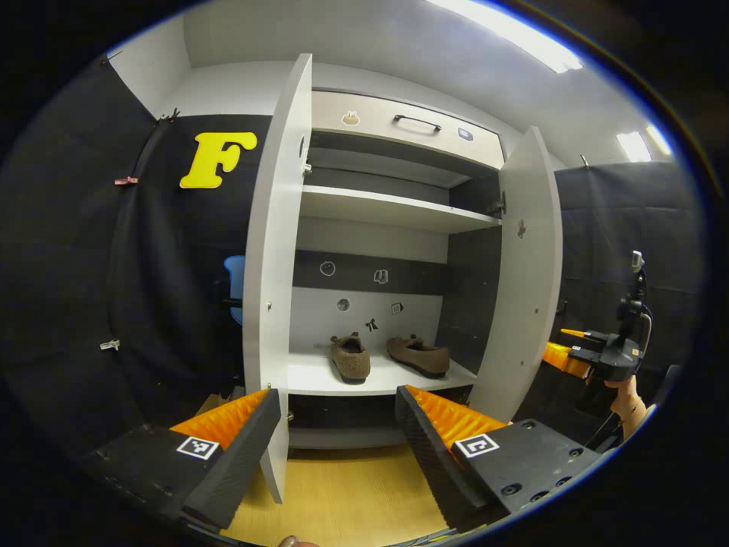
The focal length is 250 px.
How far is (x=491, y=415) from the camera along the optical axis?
41.7cm

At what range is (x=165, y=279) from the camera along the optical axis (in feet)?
2.161

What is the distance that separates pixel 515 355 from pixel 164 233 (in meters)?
1.142

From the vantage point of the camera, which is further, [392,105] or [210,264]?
[210,264]

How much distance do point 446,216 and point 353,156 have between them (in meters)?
0.305

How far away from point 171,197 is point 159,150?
0.943 ft

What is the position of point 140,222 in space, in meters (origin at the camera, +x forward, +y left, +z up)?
(0.591, 0.819, 0.225)

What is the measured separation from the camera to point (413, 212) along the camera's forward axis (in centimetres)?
55.9

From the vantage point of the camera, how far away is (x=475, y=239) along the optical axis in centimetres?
64.4

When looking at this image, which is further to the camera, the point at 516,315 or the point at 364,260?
the point at 364,260

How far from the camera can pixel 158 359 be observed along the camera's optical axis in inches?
24.47

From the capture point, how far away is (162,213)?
64.9 cm

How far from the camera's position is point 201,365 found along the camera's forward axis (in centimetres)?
73.6

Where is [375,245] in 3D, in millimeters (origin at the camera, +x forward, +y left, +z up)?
(732, -34, 95)

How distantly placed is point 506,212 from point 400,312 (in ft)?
1.534

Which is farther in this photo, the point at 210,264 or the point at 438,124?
the point at 210,264

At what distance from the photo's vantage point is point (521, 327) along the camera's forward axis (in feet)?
1.402

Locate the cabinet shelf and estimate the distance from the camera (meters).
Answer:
(314, 377), 0.499 meters
